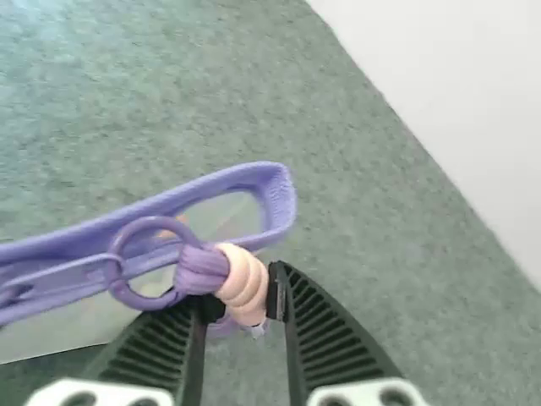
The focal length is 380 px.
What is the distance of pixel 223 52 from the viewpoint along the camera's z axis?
0.405m

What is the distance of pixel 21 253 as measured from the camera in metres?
0.094

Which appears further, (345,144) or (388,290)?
(345,144)

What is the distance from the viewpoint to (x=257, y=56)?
1.372ft

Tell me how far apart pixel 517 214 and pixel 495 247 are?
4.3cm

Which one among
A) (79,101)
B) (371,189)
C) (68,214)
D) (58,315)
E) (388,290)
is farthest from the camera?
(371,189)

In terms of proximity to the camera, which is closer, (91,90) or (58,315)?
(58,315)

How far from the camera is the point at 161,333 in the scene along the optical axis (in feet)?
0.300

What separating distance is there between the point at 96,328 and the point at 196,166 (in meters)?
0.155

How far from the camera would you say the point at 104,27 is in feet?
1.214

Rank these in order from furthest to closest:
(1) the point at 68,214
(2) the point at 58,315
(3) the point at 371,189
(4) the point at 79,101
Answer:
(3) the point at 371,189, (4) the point at 79,101, (1) the point at 68,214, (2) the point at 58,315

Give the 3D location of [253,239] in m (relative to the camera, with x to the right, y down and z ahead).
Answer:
(-0.008, 0.011, 0.122)

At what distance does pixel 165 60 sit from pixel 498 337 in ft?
1.431

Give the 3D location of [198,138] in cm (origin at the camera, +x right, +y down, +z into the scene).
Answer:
(-7.7, -6.2, 36.0)

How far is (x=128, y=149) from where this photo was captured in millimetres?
334

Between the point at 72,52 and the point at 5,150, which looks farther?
the point at 72,52

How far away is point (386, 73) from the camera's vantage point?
1.480 ft

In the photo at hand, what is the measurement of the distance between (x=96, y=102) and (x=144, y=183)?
0.087 meters

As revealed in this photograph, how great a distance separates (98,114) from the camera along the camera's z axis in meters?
0.336

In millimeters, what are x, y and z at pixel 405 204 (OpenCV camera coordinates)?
(136, 1, 412)

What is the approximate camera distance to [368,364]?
8.2cm

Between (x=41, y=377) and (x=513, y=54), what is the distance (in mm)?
460

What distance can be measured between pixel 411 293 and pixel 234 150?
0.730 ft
